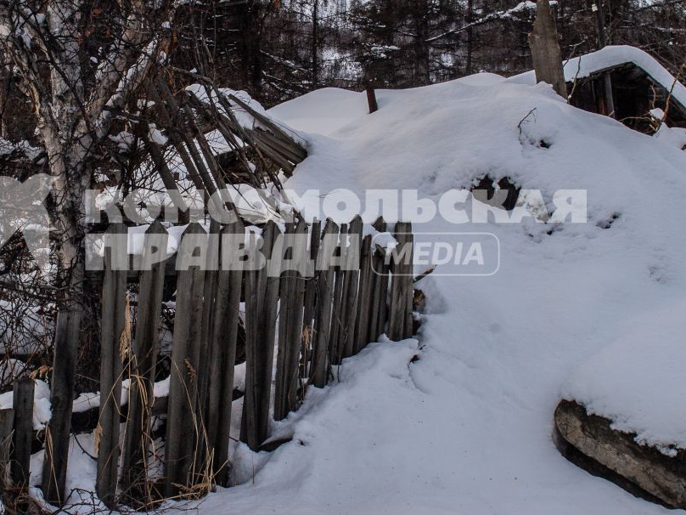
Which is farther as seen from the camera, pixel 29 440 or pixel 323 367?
pixel 323 367

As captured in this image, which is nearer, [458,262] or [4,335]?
[4,335]

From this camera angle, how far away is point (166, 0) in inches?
160

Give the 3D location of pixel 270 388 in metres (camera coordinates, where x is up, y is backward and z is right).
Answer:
(-0.72, -3.97, -0.42)

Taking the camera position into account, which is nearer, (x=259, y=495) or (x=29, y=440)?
(x=29, y=440)

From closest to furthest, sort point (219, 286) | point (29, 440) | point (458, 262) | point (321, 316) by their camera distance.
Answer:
point (29, 440) < point (219, 286) < point (321, 316) < point (458, 262)

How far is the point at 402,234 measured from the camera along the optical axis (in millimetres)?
5273

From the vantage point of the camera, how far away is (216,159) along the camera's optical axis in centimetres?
558

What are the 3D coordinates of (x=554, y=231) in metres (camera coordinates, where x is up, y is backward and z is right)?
(0.24, -6.76, 1.87)

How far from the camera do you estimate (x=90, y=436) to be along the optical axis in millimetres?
3413

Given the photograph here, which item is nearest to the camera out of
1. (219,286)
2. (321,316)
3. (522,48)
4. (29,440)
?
(29,440)

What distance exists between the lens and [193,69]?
478 centimetres

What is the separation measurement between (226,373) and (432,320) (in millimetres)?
2149

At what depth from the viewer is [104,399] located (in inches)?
123

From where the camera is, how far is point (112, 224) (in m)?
3.99

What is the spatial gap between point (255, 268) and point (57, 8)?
6.18ft

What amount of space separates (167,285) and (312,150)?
3.14 meters

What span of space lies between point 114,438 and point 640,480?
2861 mm

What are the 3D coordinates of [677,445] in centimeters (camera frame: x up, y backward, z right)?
(-100, -414, 176)

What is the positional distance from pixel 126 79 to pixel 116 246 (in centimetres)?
133

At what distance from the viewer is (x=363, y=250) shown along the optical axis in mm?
4708

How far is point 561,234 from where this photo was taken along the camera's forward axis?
673cm

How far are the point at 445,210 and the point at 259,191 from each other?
2301mm
